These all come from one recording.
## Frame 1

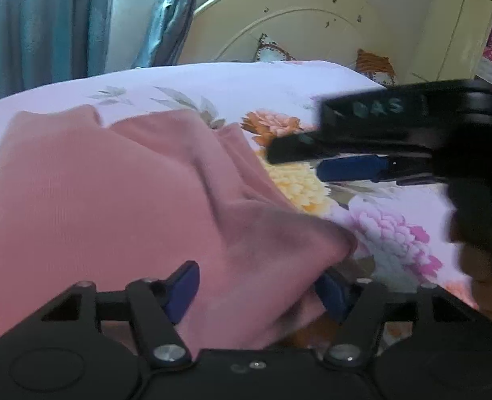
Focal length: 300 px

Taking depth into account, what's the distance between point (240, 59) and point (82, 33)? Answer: 808 mm.
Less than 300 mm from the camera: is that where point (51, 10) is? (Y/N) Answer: N.
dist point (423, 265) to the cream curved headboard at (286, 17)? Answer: 1550 mm.
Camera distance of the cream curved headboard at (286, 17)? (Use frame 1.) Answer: 1373 mm.
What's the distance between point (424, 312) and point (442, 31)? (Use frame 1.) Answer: 2859 mm.
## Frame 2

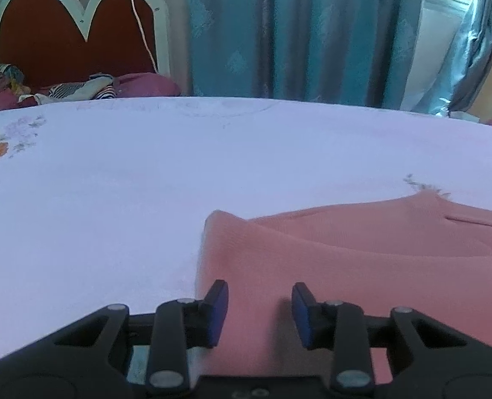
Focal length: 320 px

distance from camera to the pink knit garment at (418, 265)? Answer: 178 mm.
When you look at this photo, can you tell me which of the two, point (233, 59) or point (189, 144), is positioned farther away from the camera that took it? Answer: Point (233, 59).
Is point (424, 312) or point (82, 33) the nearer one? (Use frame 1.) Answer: Point (424, 312).
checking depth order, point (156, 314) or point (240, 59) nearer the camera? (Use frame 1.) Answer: Point (156, 314).
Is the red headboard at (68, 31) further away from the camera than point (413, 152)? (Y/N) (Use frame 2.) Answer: Y.
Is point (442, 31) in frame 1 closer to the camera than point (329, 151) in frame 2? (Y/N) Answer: N.
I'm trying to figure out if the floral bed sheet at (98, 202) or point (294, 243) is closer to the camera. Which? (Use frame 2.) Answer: Point (294, 243).
